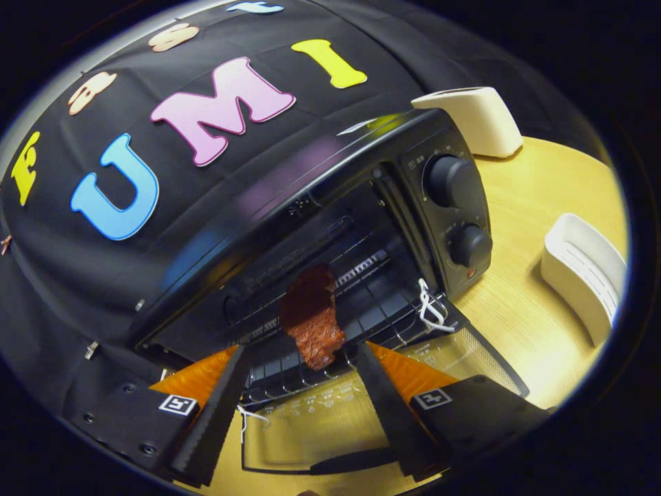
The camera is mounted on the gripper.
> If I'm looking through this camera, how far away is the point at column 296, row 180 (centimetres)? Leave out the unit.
12.2
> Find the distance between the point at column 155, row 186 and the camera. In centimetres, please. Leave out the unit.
48.1
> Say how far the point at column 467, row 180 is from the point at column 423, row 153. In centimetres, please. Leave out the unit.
3.4
